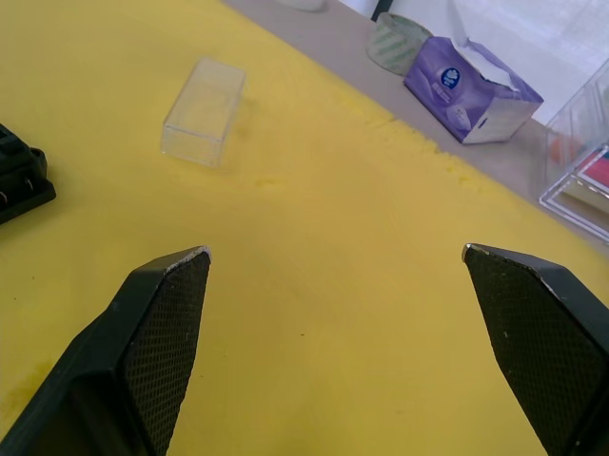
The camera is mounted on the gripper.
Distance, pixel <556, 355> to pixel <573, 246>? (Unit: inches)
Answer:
I get 11.9 inches.
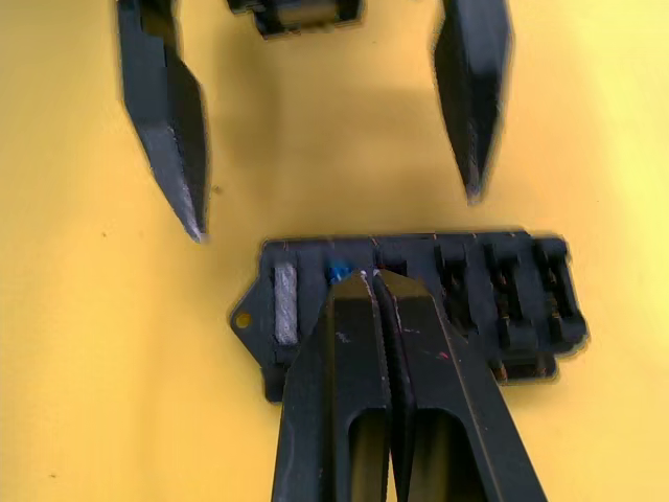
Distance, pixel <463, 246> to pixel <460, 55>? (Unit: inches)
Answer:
I get 2.0 inches.
